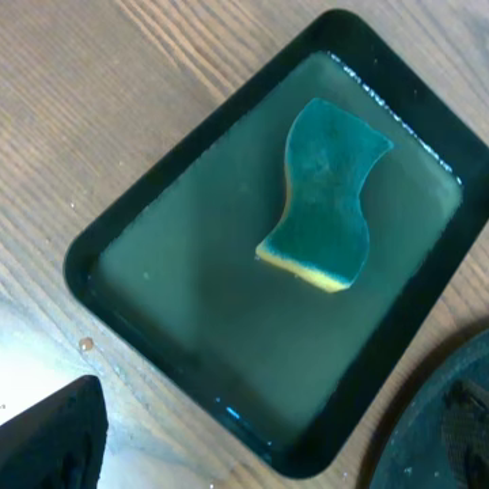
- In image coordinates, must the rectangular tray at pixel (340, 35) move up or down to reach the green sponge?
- Down.
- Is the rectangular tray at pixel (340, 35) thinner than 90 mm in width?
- No.
